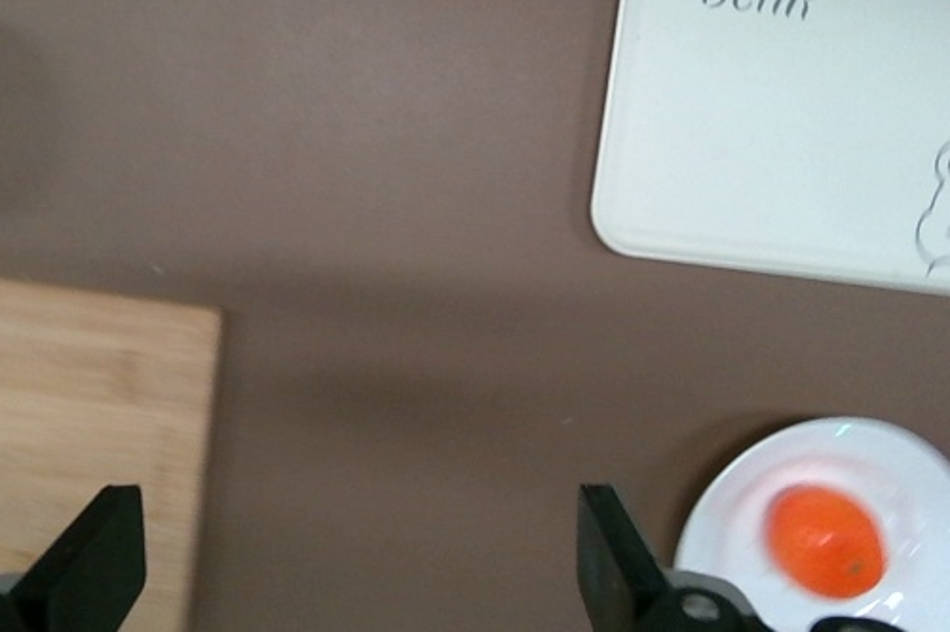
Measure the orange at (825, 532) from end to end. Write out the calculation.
True span ≈ 7.4 cm
Edge pixels: (825, 486), (825, 596)
Span in the image = 596 - 486 = 110 px
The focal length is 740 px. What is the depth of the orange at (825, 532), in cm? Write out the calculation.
Depth = focal length · true span / span in the image = 740 · 7.4 / 110 = 49.8 cm
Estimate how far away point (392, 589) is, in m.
0.532
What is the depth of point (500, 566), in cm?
53.7
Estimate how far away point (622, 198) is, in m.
0.522
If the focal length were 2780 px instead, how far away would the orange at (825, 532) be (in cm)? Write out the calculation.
Depth = focal length · true span / span in the image = 2780 · 7.4 / 110 = 187.0 cm
